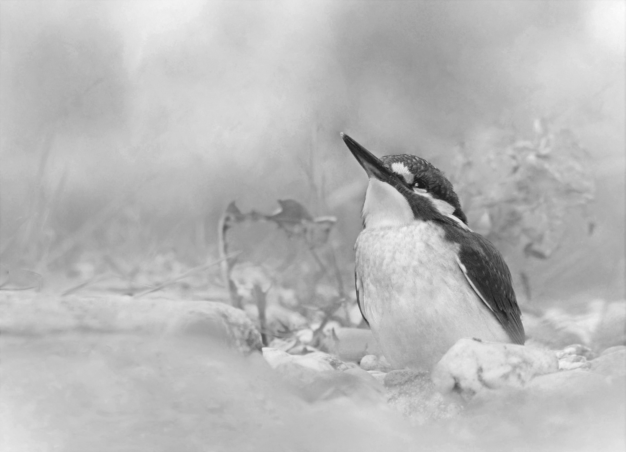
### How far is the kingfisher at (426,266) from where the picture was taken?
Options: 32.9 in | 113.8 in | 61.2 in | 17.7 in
17.7 in

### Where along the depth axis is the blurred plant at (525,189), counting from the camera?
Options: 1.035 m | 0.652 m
0.652 m

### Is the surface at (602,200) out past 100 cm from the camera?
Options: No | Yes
No

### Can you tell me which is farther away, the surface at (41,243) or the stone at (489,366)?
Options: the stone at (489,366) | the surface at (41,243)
the surface at (41,243)

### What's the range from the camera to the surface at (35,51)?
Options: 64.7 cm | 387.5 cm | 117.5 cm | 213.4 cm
64.7 cm

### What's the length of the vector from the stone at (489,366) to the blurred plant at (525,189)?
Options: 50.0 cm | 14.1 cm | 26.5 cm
26.5 cm

